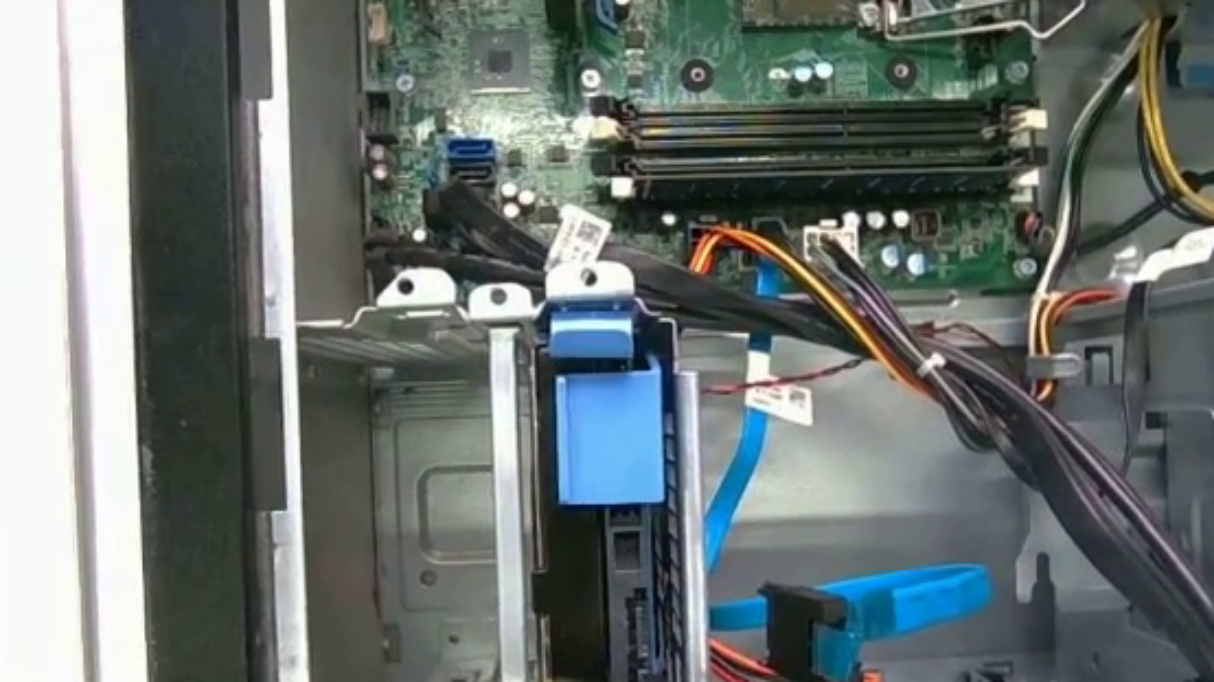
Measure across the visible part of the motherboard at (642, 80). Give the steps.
Actual size ~ 24.3 cm
Endpoints: (364, 80), (1033, 80)
Apparent size = 1033 - 364 = 669 px
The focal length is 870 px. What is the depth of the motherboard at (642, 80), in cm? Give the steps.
Depth = focal length * actual size / apparent size = 870 * 24.3 / 669 = 31.6 cm
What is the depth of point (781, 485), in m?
0.33
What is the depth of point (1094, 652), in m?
0.30
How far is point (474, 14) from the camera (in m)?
0.31
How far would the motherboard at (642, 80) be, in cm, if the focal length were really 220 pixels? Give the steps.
Depth = focal length * actual size / apparent size = 220 * 24.3 / 669 = 8.0 cm
